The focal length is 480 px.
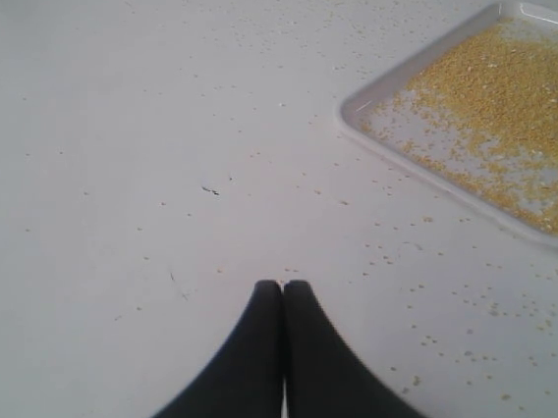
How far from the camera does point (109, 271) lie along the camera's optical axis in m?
0.283

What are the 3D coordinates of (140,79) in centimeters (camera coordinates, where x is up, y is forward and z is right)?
(11.3, 42.0, -12.1)

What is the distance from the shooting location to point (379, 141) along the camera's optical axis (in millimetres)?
345

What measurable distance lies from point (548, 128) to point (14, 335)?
1.178 ft

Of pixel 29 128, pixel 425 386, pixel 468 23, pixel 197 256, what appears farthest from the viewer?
pixel 468 23

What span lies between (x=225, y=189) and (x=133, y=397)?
0.139 meters

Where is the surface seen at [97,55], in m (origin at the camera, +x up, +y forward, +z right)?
(0.146, 0.454, -0.172)

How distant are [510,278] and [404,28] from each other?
28.1 centimetres

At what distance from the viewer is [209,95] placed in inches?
15.72

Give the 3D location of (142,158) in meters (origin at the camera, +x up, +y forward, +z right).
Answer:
(0.037, 0.349, -0.099)

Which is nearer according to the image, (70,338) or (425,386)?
(425,386)

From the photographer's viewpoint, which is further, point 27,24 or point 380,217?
point 27,24

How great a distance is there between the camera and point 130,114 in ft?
1.270

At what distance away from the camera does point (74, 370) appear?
0.245 metres

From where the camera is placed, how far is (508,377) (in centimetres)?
23.2

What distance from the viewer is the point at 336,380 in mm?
76

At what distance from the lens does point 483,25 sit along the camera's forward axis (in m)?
0.444

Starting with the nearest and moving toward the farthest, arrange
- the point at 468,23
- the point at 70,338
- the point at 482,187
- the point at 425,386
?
1. the point at 425,386
2. the point at 70,338
3. the point at 482,187
4. the point at 468,23

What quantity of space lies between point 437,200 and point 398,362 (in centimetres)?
11.3

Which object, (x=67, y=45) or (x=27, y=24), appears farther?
(x=27, y=24)

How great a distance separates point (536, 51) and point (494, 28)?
49 millimetres

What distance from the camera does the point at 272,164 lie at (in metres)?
0.338
